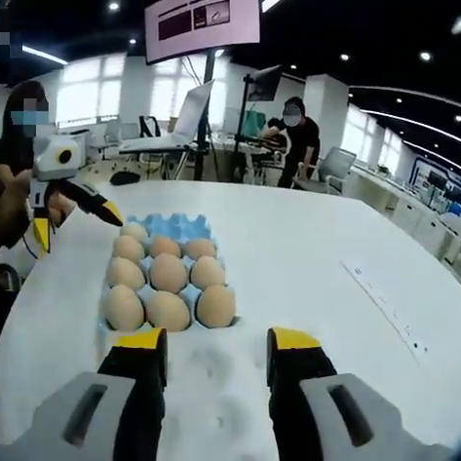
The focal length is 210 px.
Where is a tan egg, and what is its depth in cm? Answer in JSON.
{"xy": [216, 302], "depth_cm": 20.0}
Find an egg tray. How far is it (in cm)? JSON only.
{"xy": [177, 227], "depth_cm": 32.9}
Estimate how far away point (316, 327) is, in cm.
22.8
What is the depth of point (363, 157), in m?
4.251
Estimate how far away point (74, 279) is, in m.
0.240
